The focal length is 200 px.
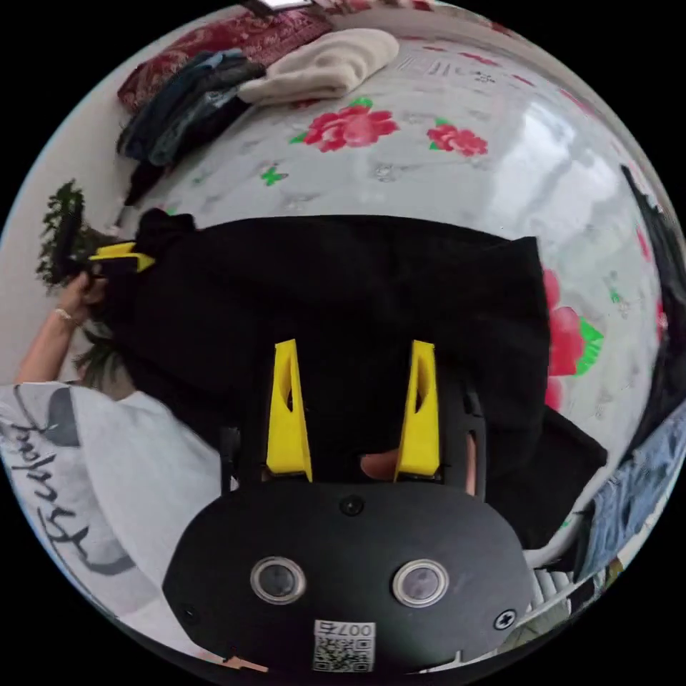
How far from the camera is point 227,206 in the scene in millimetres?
249

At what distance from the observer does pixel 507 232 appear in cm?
14.5

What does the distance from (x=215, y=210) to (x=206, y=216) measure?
0.025m

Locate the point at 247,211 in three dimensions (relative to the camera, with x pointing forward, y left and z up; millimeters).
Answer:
(235, 137, 202)

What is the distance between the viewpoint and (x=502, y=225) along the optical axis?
14.6 centimetres

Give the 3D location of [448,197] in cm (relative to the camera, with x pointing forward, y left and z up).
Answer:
(16.2, -11.5, 16.3)

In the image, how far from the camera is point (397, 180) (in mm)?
177

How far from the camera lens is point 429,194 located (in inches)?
6.61

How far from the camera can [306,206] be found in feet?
0.684

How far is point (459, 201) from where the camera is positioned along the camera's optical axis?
15.9cm

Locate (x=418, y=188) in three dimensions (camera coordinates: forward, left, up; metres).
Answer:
(0.171, -0.085, 0.177)

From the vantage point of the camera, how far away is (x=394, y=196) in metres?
0.179

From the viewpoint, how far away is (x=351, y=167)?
0.191m

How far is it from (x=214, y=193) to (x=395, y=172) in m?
0.321
